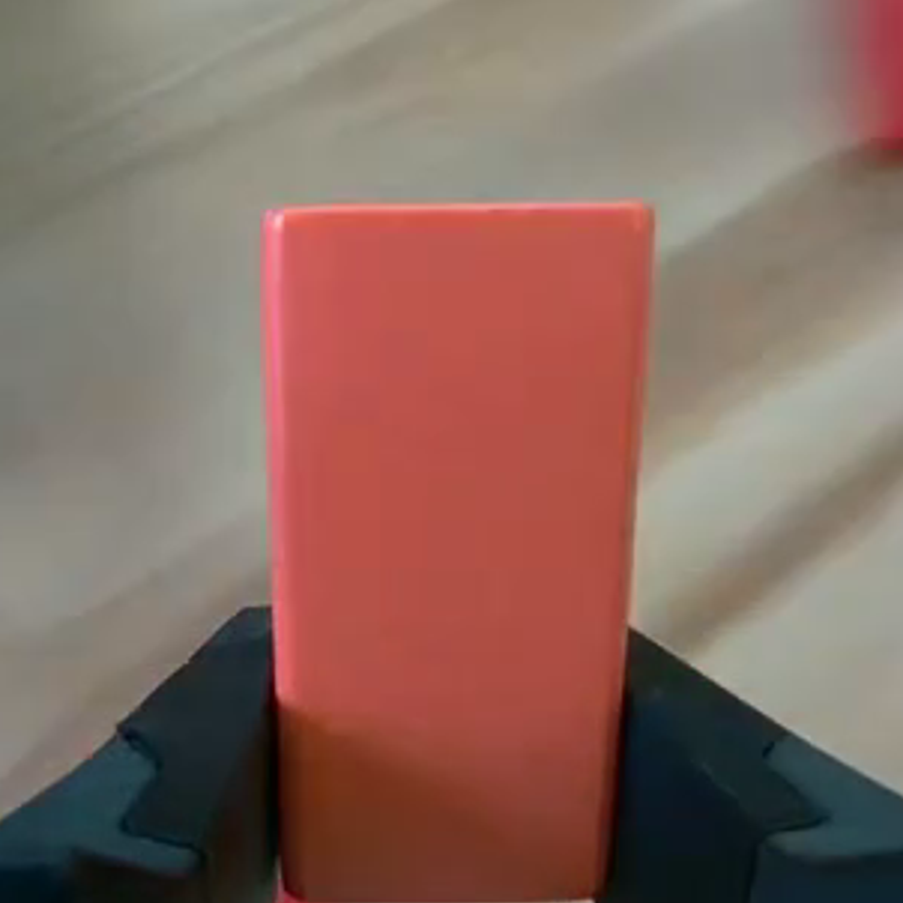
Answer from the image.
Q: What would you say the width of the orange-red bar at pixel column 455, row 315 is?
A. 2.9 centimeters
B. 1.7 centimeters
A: A. 2.9 centimeters
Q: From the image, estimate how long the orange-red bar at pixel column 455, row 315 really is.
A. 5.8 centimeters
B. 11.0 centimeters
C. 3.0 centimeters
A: A. 5.8 centimeters
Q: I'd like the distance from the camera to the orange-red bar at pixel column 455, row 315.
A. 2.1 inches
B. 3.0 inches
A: B. 3.0 inches
